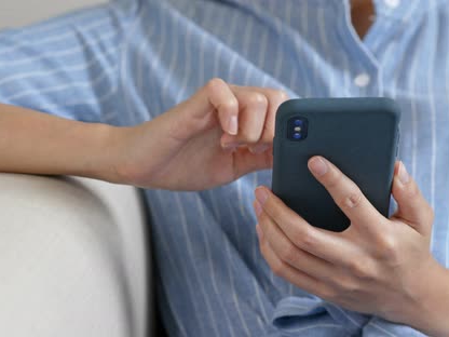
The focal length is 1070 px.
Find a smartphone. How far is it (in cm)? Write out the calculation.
Position in the image: (339, 145)
Edge pixels: (276, 194), (397, 107)
Size in the image = √((397 - 276)² + (194 - 107)²) = 149 px
Actual size ≈ 9.1 cm
Depth = focal length · actual size / size in the image = 1070 · 9.1 / 149 = 65.3 cm
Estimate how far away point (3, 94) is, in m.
0.83
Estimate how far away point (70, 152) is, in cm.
75.3
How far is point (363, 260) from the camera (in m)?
0.67
